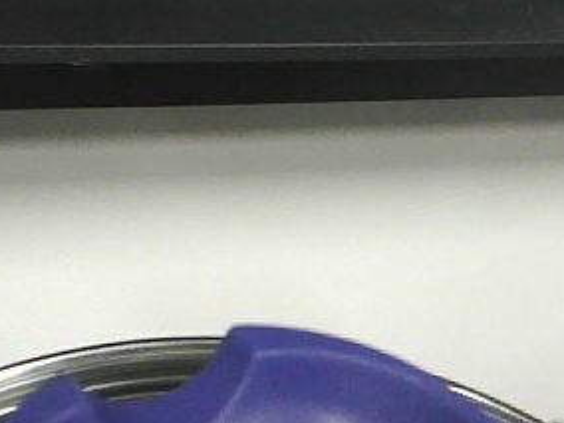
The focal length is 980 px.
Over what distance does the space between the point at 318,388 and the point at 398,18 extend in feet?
0.959

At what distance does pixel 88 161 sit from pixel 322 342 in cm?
31.2

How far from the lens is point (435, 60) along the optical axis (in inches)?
14.30

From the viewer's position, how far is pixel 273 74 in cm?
34.7

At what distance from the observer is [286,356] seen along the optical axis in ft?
0.329

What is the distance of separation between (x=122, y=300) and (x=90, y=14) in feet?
0.451

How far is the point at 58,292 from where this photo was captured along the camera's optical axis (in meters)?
0.413

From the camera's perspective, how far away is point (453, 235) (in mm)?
466

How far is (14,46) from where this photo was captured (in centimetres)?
31.5

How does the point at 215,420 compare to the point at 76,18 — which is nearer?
the point at 215,420

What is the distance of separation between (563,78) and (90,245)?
0.203 metres

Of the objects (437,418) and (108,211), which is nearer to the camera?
(437,418)

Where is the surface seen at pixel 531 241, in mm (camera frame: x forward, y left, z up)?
(481, -122, -15)

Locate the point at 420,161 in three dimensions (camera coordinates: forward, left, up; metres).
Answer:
(0.449, -0.063, 0.023)

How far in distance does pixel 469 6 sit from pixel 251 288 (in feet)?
0.507

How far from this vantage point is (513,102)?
45.6 centimetres

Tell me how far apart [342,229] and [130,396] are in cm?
28.7

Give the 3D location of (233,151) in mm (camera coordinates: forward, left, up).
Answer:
(419, 21, 26)

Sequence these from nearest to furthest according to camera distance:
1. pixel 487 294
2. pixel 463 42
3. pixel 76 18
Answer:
pixel 76 18 → pixel 463 42 → pixel 487 294

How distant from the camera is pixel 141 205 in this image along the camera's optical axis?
1.357ft

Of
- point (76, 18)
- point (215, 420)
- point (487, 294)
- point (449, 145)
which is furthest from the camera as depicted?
point (487, 294)

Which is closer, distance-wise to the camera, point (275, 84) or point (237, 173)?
point (275, 84)

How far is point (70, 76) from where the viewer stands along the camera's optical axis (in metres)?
0.323
